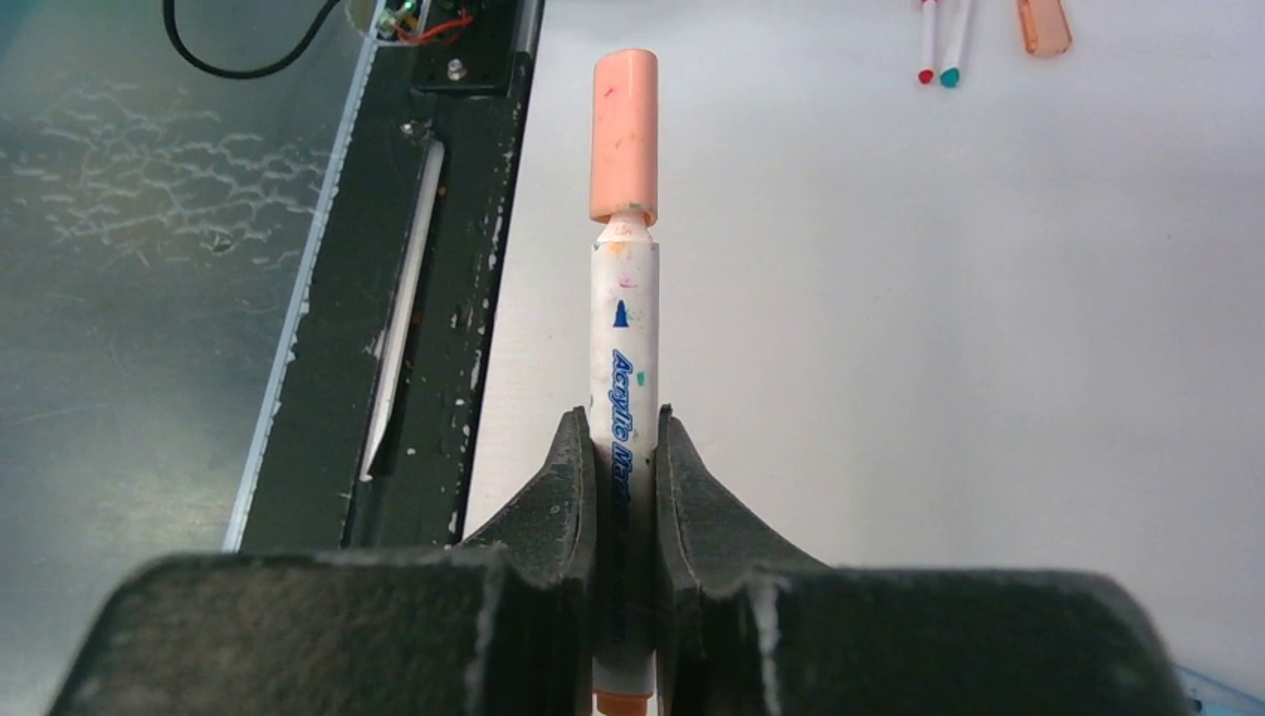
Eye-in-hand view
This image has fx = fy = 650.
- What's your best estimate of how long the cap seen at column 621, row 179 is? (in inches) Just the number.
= 1.1
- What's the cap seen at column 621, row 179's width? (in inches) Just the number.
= 0.5
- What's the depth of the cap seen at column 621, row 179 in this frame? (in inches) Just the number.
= 4.5
